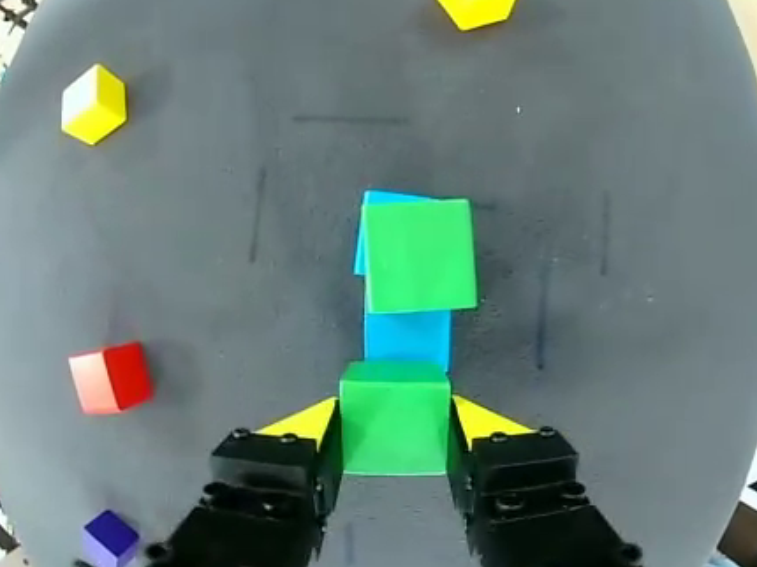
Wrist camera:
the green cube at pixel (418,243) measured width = 0.03 meters
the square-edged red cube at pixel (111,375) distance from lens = 0.12 meters
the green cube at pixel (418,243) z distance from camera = 0.10 meters
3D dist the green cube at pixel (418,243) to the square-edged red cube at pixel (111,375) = 0.15 meters
